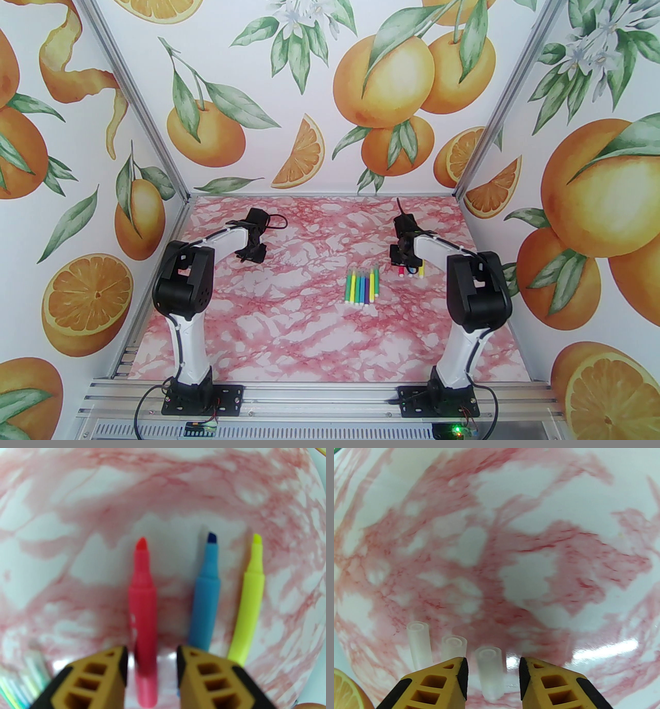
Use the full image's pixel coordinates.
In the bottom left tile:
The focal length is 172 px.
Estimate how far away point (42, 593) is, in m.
0.09
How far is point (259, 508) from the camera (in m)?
0.10
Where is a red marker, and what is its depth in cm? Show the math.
Position in the image: (142, 606)
Endpoints: (129, 623), (157, 622)
Span in the image = sqrt((157 - 129)^2 + (623 - 622)^2) = 28 px
Actual span ≈ 1.5 cm
Distance from the camera = focal length * actual span / span in the image = 172 * 1.5 / 28 = 9.2 cm
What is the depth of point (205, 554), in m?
0.09
